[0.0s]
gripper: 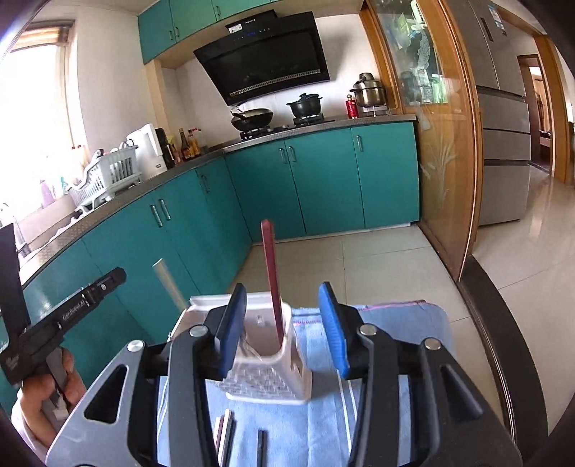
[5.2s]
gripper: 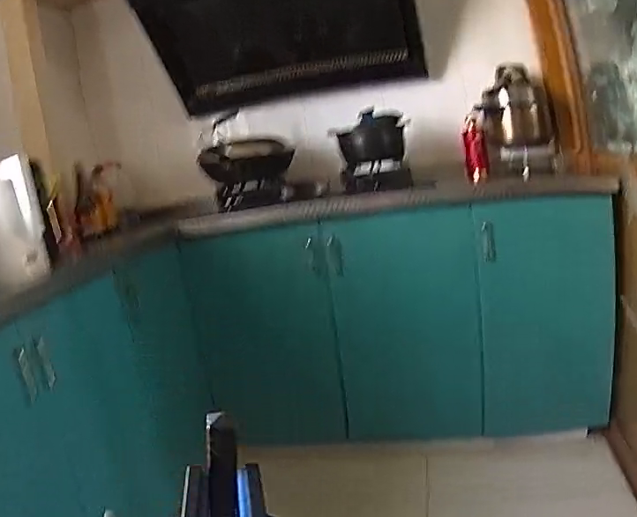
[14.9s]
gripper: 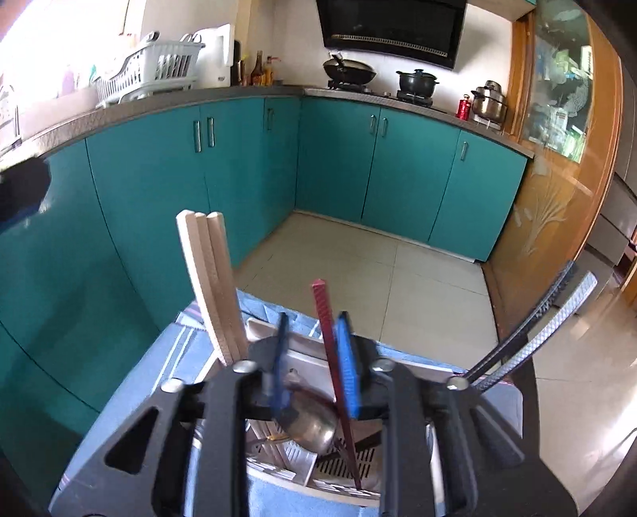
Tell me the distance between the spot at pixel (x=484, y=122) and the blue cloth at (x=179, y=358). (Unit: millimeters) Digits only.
1840
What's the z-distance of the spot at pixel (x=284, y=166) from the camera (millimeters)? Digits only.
1207
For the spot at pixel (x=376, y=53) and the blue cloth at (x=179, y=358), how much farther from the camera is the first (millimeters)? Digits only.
910
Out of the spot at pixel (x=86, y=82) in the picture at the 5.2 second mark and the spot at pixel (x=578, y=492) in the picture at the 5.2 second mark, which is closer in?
spot at pixel (x=578, y=492) in the picture at the 5.2 second mark
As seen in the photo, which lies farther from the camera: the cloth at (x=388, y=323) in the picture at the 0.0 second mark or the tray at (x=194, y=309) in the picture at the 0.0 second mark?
cloth
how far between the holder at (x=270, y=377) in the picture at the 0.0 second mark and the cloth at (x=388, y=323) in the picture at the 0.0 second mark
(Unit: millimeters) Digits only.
222
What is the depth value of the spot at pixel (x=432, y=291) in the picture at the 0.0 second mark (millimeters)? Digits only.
903
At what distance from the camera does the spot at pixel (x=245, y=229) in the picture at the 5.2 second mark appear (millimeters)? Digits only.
1538
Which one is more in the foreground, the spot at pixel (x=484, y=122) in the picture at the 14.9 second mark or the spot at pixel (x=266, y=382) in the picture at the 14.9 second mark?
spot at pixel (x=266, y=382) in the picture at the 14.9 second mark
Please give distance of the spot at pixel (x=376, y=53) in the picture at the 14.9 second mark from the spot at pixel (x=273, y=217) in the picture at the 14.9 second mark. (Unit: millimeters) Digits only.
1324
